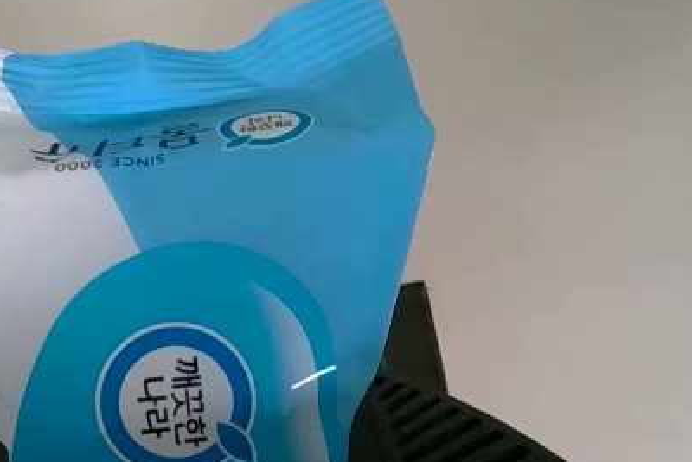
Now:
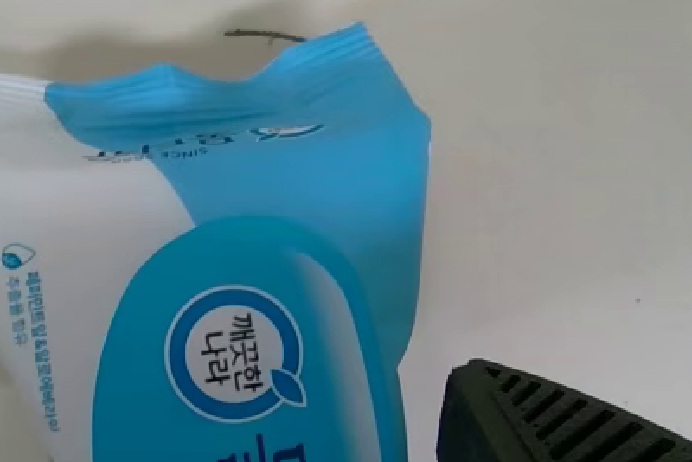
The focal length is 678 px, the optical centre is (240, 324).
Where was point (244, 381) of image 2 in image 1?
moved
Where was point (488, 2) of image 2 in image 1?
[463, 124]
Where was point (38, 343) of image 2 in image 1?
moved
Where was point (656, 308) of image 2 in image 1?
[597, 284]
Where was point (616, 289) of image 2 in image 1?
[570, 276]
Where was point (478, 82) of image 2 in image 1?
[464, 168]
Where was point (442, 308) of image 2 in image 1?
[466, 300]
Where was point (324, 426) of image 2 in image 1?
moved
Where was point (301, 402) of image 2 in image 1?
moved
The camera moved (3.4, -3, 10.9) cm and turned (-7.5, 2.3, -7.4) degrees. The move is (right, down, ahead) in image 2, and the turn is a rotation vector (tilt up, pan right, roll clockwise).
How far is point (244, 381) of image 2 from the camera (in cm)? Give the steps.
Match in image 1: it moved, so can't triangulate
Depth ≈ 10.8 cm
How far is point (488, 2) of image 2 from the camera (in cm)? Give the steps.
Match in image 1: (463, 124)
Lens distortion: small
With the camera's turn undone = (463, 124) rotated by (7.5, -2.3, 7.4) degrees = (473, 57)
Shift in y = 57 − 2 = 55 px
Pixels from centre = 57 − 324 = -267 px
Depth = (focal length × move down − pixels from centre × move ahead) / shift = (678 × (-3) − (-267) × 10.9) / 55 = (-2034 − (-2910.3)) / 55 = 876.3 / 55 = 15.9 cm
